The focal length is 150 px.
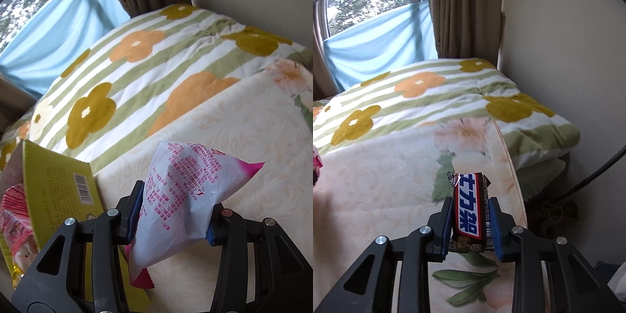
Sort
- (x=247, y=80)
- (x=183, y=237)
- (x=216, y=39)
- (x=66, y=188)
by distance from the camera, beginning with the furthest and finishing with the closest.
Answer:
1. (x=216, y=39)
2. (x=247, y=80)
3. (x=66, y=188)
4. (x=183, y=237)

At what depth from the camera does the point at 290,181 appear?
0.425 ft

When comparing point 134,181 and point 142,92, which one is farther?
point 142,92

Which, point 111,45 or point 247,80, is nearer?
point 247,80

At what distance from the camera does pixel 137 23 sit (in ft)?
2.133

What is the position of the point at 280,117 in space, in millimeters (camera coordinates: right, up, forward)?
(175, 53, 149)

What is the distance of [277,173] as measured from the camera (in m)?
0.140

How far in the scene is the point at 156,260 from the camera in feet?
0.236

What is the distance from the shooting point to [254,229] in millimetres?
64

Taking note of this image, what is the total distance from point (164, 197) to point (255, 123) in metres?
0.166

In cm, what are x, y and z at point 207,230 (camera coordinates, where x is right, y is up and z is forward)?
(2.8, -4.3, 7.3)

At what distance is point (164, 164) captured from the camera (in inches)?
3.49

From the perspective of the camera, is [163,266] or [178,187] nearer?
[178,187]

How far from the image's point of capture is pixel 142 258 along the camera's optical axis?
0.236ft

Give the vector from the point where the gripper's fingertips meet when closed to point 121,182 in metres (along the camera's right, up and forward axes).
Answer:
(-0.064, -0.011, 0.079)

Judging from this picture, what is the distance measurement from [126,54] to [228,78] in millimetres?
507

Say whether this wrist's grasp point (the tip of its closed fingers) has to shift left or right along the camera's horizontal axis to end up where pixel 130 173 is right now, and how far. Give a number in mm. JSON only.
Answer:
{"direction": "left", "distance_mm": 49}

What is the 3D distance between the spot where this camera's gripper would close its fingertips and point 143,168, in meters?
0.079

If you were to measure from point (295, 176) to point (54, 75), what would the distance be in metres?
1.457

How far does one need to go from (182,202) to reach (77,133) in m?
0.576

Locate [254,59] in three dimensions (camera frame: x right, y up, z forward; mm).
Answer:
(284, 287, 295)

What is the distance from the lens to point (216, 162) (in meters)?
0.080

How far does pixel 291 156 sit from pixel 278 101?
87 mm

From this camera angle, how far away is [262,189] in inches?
5.72

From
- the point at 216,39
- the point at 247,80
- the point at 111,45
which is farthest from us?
the point at 111,45

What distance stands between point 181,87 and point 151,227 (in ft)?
1.345

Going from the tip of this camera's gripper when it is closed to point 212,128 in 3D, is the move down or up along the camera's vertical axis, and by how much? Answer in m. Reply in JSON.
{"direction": "up", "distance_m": 0.064}
